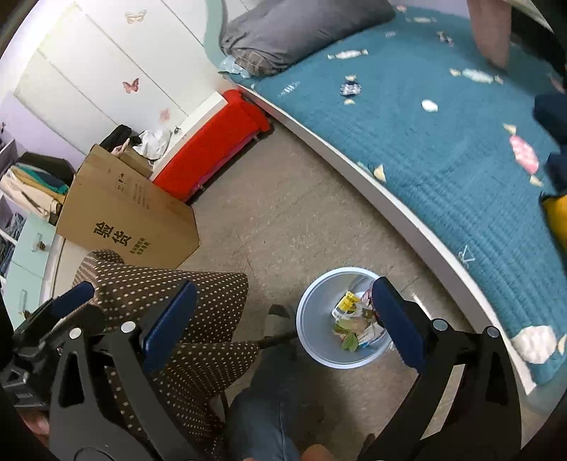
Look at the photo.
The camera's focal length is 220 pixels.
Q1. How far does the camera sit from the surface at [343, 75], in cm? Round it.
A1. Approx. 59 centimeters.

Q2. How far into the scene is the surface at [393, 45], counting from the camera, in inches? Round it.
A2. Approx. 22 inches.

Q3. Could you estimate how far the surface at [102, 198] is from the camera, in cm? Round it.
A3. Approx. 76 centimeters.

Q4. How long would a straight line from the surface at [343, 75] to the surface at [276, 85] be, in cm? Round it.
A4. Approx. 29 centimeters.

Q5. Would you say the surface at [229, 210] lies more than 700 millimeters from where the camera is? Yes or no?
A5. Yes.

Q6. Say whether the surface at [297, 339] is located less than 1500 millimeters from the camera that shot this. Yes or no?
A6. Yes.

